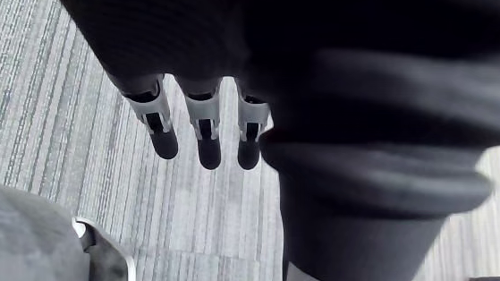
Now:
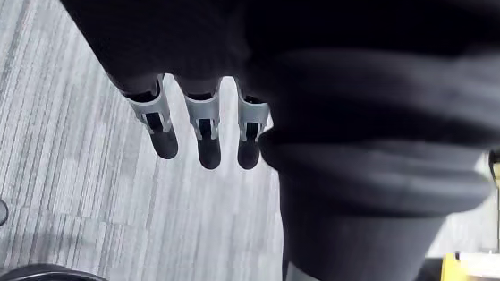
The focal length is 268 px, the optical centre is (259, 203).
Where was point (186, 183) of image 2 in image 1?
hidden
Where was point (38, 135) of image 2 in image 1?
[152, 166]
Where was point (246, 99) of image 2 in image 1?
on the gripper
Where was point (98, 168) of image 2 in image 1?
[208, 197]
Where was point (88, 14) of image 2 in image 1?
on the gripper
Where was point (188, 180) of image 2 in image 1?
hidden
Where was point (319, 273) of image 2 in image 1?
on the gripper
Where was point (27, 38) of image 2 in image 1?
hidden
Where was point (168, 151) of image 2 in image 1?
on the gripper
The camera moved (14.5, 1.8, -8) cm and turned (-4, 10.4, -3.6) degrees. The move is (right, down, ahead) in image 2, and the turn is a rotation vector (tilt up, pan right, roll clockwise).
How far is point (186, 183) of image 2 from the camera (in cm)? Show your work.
In image 1: hidden, so can't triangulate
Depth by eye ~ 67.2 cm
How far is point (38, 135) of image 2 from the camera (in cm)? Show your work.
In image 1: (152, 166)
Lens distortion: small
Corrected for the turn = (152, 166) rotated by (4, -10.4, 3.6) degrees = (92, 133)
Disparity in x = 92 - 38 = 54 px
Pixels from centre = 92 - 259 = -167 px
Depth = (focal length * move right - pixels from centre * move ahead) / disparity = (268 * 14.5 - (-167) * (-8)) / 54 = (3886 - 1336) / 54 = 2550 / 54 = 47.2 cm
